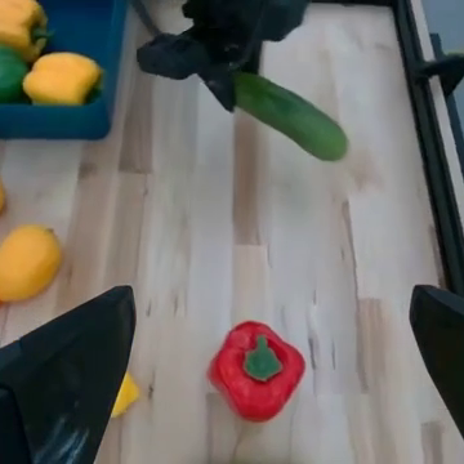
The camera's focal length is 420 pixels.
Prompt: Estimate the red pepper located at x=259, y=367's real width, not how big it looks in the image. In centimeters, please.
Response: Around 6.7 centimeters, I'd say.

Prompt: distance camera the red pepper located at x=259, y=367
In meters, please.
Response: I'd say 0.327 meters.

